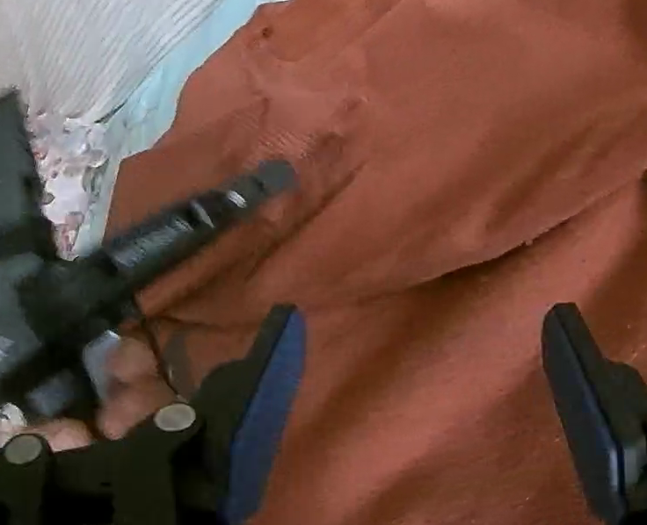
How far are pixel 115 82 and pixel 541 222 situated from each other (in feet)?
2.048

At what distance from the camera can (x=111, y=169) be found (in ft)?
2.129

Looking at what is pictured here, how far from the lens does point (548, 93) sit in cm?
19.9

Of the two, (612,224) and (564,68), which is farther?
(564,68)

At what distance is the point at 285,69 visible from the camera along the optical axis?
1.225ft

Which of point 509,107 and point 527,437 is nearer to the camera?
point 527,437

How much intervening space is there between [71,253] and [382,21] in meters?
0.557

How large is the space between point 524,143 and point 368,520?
170 mm

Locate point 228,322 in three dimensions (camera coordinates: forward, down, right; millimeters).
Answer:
(344, 39, -61)

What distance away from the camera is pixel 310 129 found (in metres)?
0.334

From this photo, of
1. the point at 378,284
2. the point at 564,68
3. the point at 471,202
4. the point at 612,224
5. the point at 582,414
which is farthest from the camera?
the point at 378,284

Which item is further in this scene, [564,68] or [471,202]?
[471,202]

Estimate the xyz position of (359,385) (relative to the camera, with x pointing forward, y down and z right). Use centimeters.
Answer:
(24.2, 5.6, 1.5)

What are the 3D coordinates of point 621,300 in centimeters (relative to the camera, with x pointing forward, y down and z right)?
(15.0, 1.4, 9.0)

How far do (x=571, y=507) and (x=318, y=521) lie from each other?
0.126 metres

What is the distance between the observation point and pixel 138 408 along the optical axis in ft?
0.721

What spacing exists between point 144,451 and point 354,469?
0.165 metres

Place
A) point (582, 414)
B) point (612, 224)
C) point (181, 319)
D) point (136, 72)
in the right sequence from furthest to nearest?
1. point (136, 72)
2. point (181, 319)
3. point (612, 224)
4. point (582, 414)

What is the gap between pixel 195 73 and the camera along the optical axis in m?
0.455

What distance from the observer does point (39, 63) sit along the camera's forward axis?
2.058 feet

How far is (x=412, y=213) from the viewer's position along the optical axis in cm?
25.0

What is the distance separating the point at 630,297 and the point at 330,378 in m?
0.151

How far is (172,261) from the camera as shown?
0.670 feet
